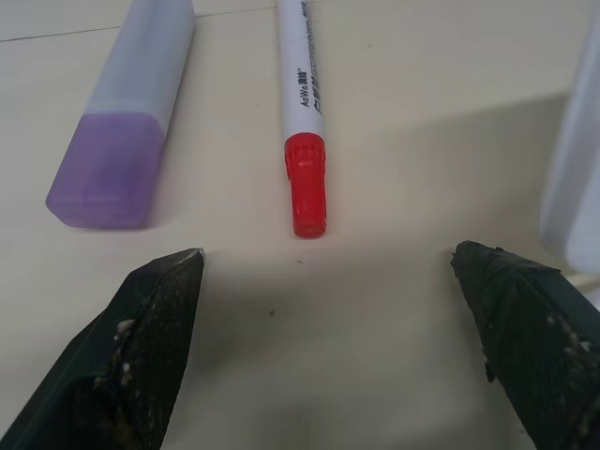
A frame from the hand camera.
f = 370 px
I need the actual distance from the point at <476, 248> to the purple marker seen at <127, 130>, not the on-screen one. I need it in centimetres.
Roughly 10.6 cm.

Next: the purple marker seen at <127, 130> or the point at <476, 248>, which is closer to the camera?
The point at <476, 248>.

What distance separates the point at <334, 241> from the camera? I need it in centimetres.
Roughly 11.1 cm.

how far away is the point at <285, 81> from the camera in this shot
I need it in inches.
Roughly 5.2 in.

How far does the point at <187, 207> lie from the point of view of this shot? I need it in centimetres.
Roughly 11.8 cm.

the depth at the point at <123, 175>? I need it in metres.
Roughly 0.108 m.

